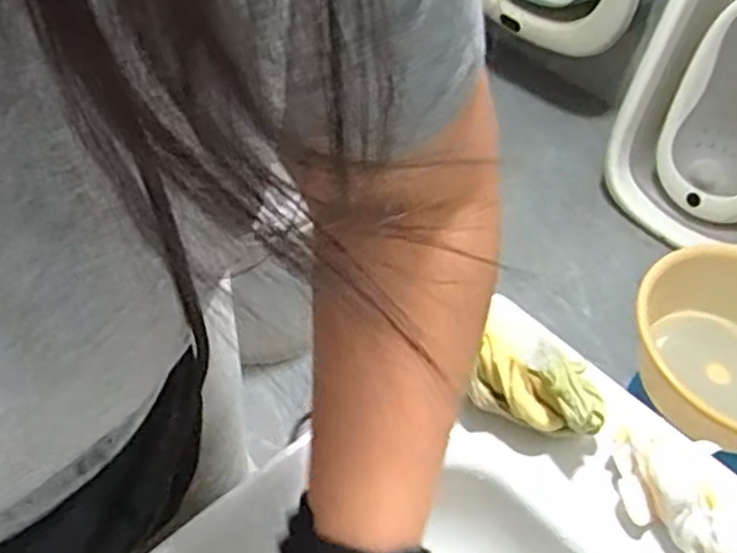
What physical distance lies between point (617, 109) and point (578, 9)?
0.795 ft

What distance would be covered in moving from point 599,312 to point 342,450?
4.195ft

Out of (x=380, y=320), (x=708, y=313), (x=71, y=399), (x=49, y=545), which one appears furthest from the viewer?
(x=708, y=313)

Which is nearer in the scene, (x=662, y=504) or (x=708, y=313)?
(x=662, y=504)

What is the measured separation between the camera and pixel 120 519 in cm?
40.7

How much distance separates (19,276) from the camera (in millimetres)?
212

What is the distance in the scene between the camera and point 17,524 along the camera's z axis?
1.223ft

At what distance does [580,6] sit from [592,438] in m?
1.34

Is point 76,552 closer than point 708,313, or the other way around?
point 76,552

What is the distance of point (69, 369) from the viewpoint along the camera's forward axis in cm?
23.0

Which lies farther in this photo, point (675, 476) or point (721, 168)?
point (721, 168)

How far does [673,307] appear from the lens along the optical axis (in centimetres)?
126.2

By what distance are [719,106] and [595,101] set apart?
0.26 metres

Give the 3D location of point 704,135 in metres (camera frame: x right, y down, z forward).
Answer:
(0.699, -0.293, 1.470)

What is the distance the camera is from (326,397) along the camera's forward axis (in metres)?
0.34

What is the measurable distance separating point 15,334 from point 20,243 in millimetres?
27

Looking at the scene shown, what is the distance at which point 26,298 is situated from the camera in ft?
0.71

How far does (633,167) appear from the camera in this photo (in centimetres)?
159.8

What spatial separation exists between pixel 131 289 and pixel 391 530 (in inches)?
6.56

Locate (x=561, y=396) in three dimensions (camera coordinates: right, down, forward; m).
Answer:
(0.125, 0.078, 0.466)

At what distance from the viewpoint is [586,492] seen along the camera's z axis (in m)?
0.47

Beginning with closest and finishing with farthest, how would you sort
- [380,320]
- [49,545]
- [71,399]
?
[71,399], [380,320], [49,545]

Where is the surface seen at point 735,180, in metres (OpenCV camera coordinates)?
(0.763, -0.199, 1.464)
